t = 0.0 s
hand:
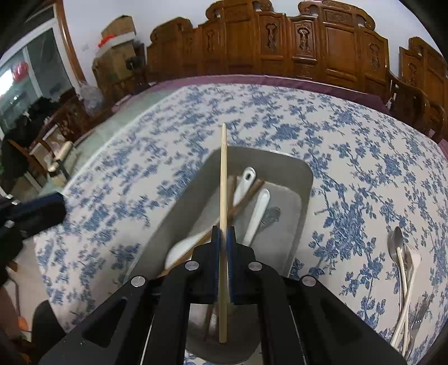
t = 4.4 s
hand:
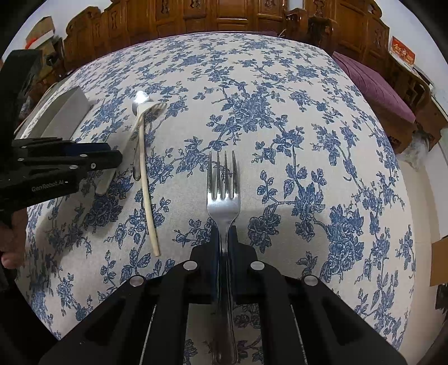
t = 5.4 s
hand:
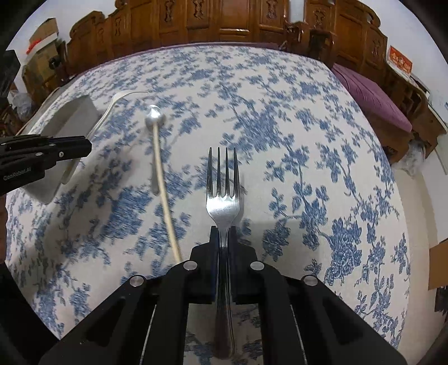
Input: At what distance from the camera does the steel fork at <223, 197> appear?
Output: 139mm.
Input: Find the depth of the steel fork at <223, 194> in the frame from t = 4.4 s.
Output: 140mm.
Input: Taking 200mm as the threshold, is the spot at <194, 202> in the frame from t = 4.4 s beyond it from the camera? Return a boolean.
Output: False
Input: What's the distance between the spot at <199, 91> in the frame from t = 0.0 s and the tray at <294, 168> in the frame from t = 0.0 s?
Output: 510mm.
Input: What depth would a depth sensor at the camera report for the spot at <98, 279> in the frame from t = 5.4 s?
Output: 123mm.
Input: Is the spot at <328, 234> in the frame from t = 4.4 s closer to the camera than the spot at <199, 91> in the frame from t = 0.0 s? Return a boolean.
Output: True
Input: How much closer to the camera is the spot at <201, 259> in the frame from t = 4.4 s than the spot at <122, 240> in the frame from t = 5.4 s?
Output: 60mm.
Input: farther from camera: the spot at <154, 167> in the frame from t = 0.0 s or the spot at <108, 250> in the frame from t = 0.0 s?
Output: The spot at <154, 167> in the frame from t = 0.0 s.
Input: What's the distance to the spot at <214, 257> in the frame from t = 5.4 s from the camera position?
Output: 85mm.
